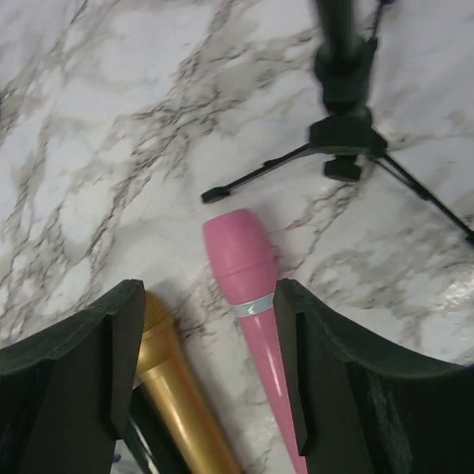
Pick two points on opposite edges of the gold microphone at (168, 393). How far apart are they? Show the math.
True size ≈ 3.5 cm
Opposite edges: (153, 400), (194, 382)
Size in pixels = √((194 − 153)² + (400 − 382)²) = 45 px
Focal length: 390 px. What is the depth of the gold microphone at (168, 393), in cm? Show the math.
Depth = focal length × true size ÷ size in pixels = 390 × 3.5 ÷ 45 = 30.3 cm
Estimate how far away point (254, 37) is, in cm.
28.7
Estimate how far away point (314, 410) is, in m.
0.093
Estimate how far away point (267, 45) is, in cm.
28.5
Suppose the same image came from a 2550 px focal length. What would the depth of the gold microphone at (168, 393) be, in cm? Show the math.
Depth = focal length × true size ÷ size in pixels = 2550 × 3.5 ÷ 45 = 198.3 cm
